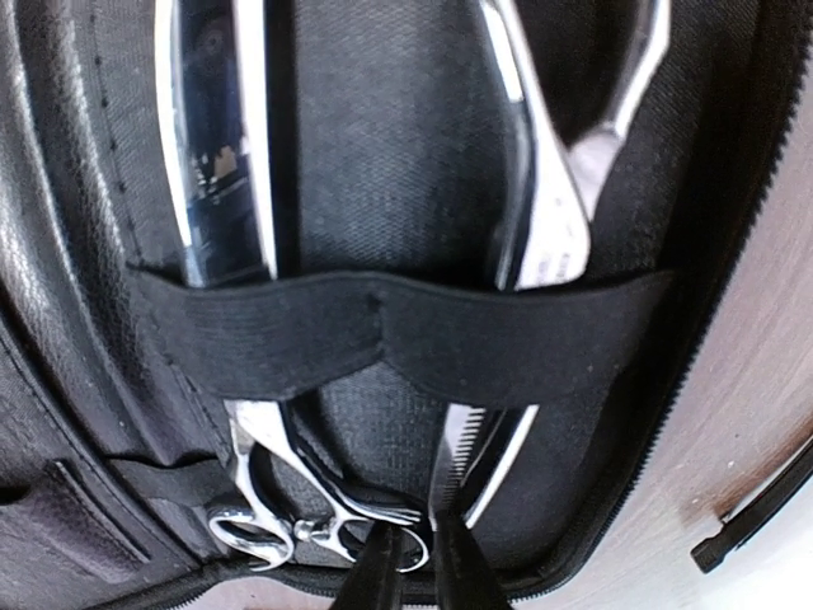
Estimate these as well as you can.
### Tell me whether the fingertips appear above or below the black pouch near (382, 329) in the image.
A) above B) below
B)

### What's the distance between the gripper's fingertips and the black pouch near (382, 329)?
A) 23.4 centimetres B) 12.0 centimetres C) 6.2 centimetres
C)

